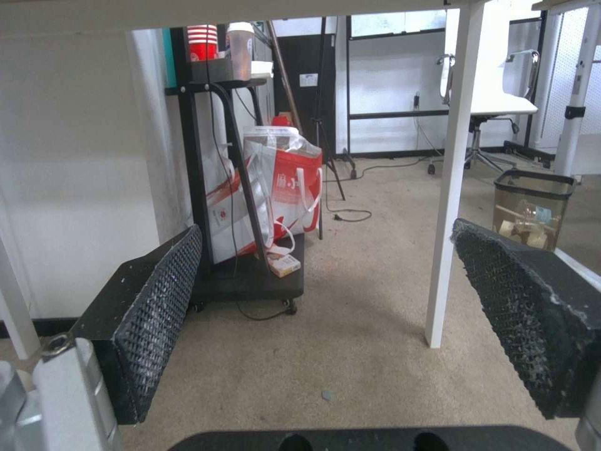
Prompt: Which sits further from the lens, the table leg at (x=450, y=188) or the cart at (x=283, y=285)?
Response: cart

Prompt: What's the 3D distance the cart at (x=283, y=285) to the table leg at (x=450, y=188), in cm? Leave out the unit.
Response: 53.8

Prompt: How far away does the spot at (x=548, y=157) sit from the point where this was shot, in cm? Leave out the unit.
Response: 233.0

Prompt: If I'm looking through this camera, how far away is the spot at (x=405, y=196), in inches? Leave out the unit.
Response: 76.2

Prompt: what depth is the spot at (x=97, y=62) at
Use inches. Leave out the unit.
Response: 29.7

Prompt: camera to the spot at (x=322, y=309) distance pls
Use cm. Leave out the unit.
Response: 105.3

